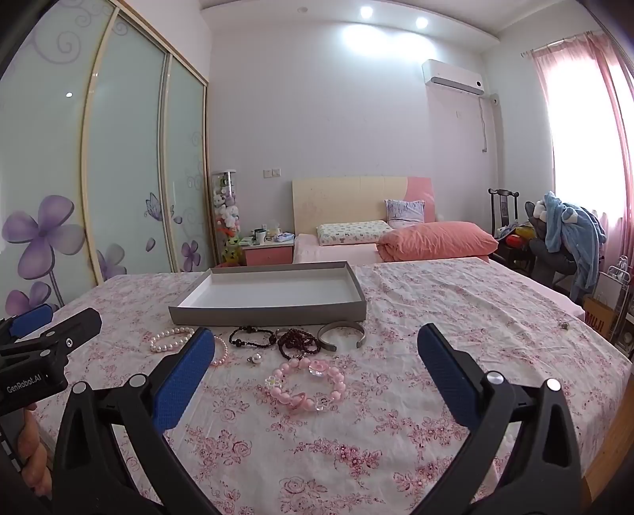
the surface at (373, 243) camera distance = 7 feet
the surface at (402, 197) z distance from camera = 8 feet
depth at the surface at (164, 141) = 5 feet
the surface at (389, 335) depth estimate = 1 foot
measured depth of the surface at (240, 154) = 7 feet
